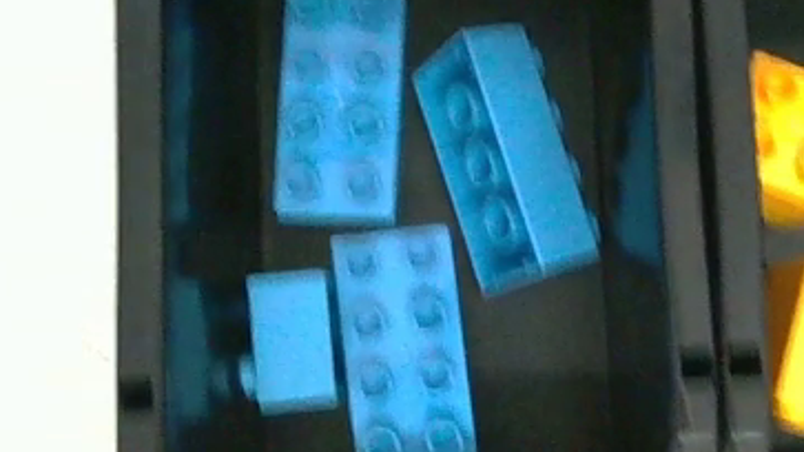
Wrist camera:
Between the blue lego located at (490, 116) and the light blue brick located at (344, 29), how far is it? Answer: Approx. 5.0 cm
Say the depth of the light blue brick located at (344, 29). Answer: Approx. 23.5 cm
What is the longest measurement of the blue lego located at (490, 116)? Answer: Approx. 6.6 cm
